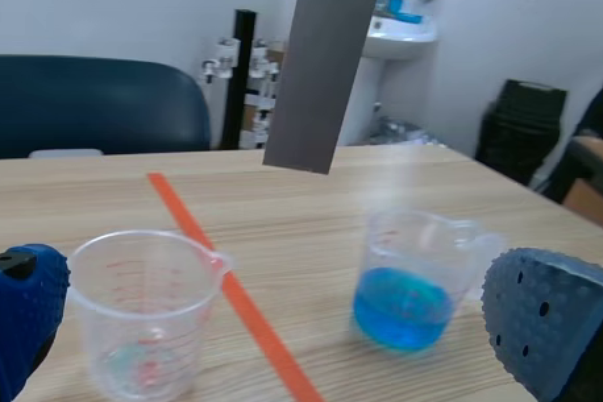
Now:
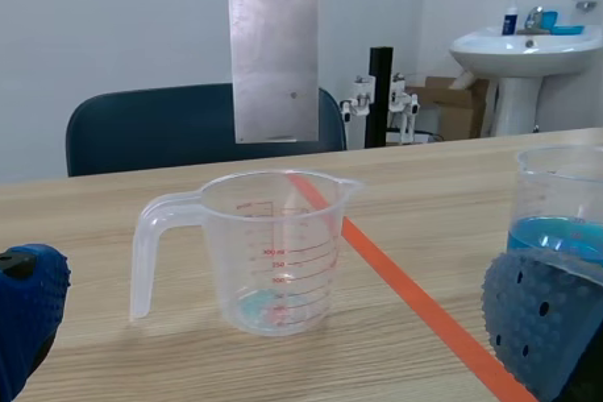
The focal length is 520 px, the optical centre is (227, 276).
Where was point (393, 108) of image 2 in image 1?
[253, 74]
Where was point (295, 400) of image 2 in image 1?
out of view
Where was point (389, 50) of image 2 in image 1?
[252, 15]
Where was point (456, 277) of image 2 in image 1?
[309, 325]
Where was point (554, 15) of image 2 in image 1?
[400, 1]
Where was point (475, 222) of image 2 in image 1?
[327, 255]
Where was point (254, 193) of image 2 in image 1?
[125, 253]
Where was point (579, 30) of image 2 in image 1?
[418, 20]
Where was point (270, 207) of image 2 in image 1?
[142, 266]
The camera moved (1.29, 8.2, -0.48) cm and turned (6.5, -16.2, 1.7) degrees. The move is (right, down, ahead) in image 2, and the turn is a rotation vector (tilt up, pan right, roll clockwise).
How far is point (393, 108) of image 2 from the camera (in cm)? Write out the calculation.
Same point in image 1: (253, 74)
Lens distortion: small
Corrected for the turn = (253, 74) rotated by (-6.5, 16.2, -1.7) degrees = (397, 128)
Disparity in y = 128 − 108 = 20 px
Pixels from centre = 128 − 276 = -148 px
Depth = (focal length × move down − pixels from centre × move ahead) / disparity = (520 × 8.2 − (-148) × (-0.48)) / 20 = (4264 − 71.04) / 20 = 4192.96 / 20 = 209.6 cm
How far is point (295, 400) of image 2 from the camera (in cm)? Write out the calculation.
Same point in image 1: out of view, so can't triangulate
Depth by eye ≈ 27.8 cm
